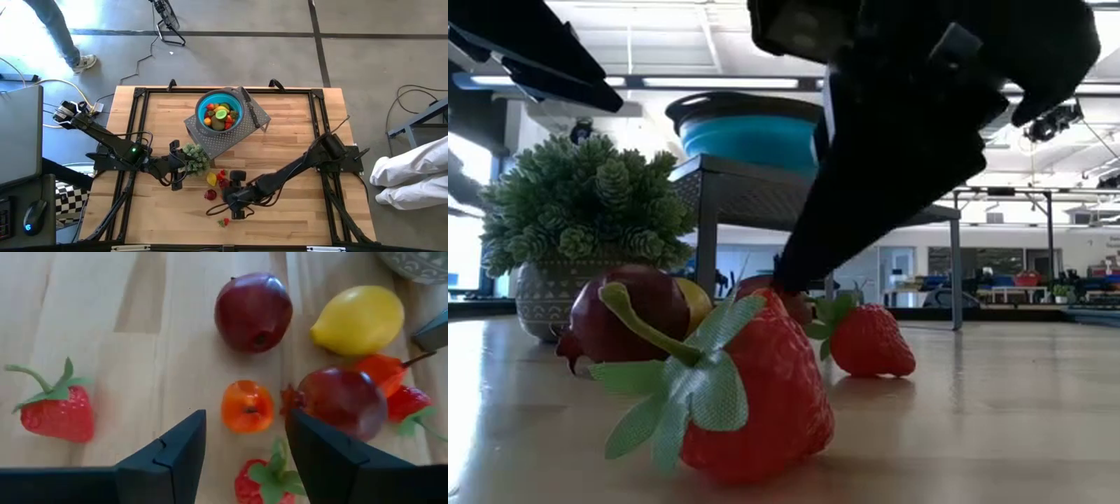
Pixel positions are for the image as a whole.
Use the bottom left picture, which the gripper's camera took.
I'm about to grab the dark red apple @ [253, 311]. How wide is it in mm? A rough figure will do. 45
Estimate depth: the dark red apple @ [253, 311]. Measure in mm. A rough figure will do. 121
